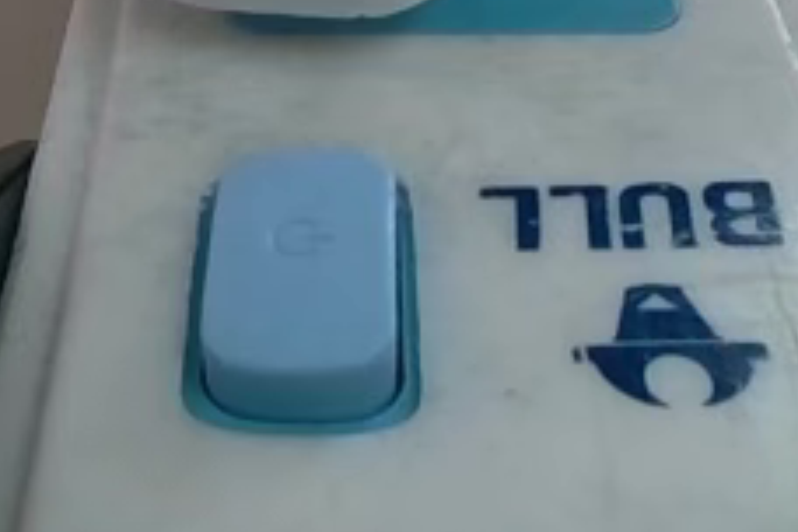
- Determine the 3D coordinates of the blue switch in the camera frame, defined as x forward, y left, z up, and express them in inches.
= (3.3, 0.0, -0.4)
